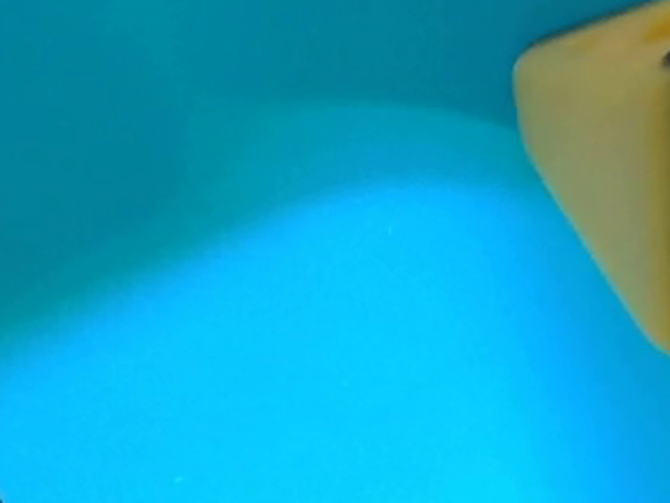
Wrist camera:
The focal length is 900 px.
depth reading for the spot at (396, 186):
5 in.
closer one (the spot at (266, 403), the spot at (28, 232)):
The spot at (28, 232).
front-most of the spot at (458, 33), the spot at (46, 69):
The spot at (46, 69).
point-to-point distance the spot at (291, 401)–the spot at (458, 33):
2 in.
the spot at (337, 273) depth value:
5 in.
